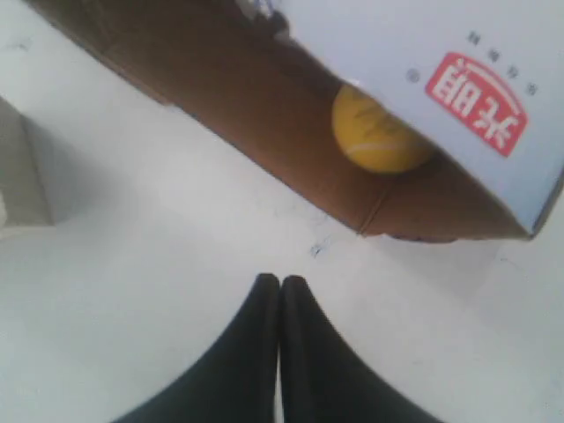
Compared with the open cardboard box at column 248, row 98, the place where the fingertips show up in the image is lower.
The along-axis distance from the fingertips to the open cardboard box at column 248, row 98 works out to 5.3 inches.
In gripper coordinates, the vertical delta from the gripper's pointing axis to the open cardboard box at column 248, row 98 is 1.5 inches up.
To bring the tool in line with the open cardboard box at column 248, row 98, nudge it left.
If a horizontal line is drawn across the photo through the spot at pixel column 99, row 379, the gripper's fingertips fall above it.
